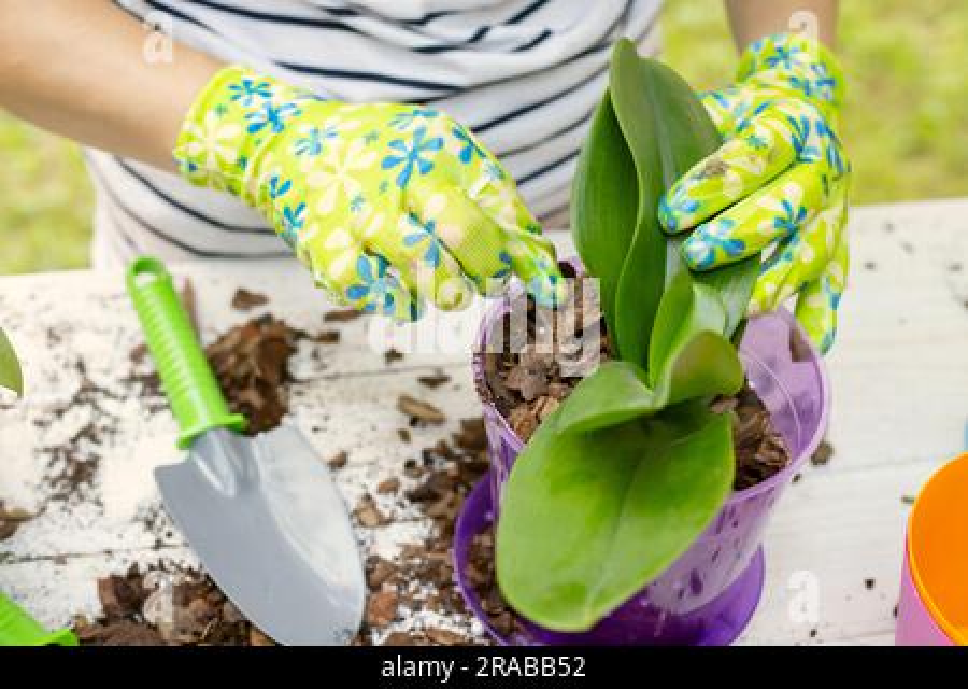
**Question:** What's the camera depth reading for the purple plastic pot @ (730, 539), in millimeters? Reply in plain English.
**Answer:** The camera sees the purple plastic pot @ (730, 539) at a depth of 843 mm.

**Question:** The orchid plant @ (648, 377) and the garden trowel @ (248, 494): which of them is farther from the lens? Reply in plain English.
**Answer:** Between the orchid plant @ (648, 377) and the garden trowel @ (248, 494), the object deeper in the scene is the garden trowel.

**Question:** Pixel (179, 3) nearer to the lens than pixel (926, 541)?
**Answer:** no

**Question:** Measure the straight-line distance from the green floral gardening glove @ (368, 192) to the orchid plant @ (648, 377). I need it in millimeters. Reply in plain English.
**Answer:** The distance separating the green floral gardening glove @ (368, 192) and the orchid plant @ (648, 377) is roughly 179 mm.

